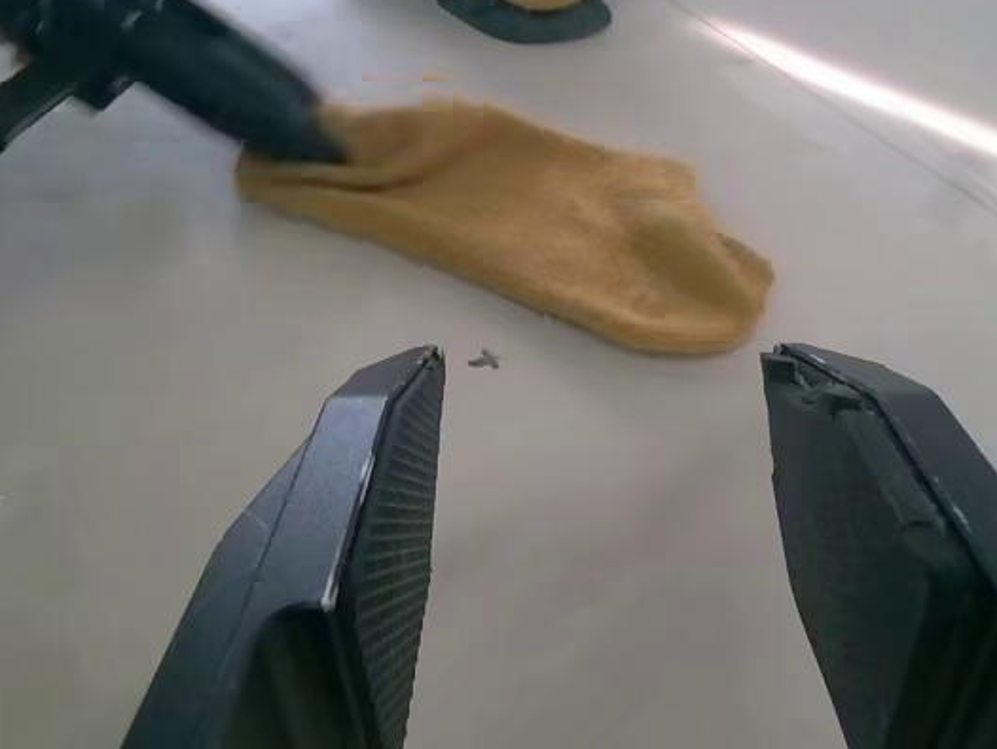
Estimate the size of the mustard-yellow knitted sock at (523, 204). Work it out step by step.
Real size ≈ 15.0 cm
Endpoints: (327, 128), (763, 298)
Size in pixels = √((763 - 327)² + (298 - 128)²) = 468 px
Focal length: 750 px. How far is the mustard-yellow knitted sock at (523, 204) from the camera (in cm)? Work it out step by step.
Distance = focal length · real size / size in pixels = 750 · 15.0 / 468 = 24.0 cm
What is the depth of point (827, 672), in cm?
7.6
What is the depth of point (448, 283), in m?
0.228
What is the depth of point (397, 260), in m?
0.232
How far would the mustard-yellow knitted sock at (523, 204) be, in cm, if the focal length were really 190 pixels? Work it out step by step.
Distance = focal length · real size / size in pixels = 190 · 15.0 / 468 = 6.1 cm
